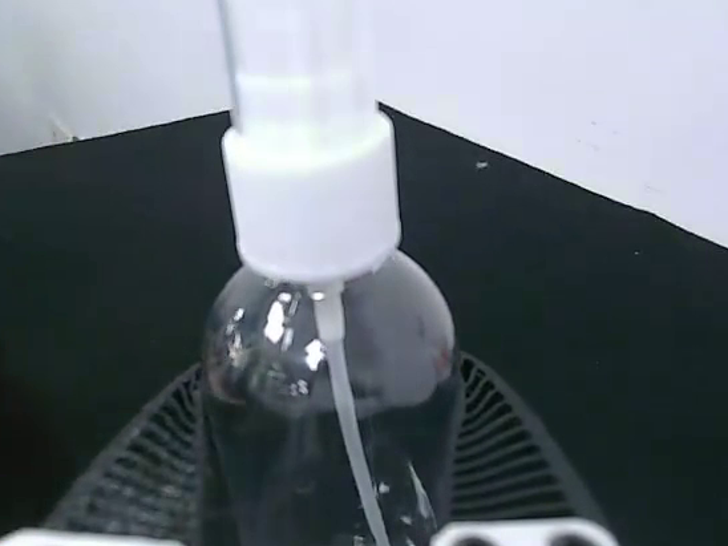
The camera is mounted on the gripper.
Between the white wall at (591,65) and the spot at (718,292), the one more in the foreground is the spot at (718,292).
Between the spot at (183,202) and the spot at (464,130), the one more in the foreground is the spot at (183,202).
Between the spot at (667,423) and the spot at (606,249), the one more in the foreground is the spot at (667,423).
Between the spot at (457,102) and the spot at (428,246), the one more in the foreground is the spot at (428,246).
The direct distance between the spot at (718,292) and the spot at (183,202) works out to 25.0 cm.
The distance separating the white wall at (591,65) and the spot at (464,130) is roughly 9.7 cm.
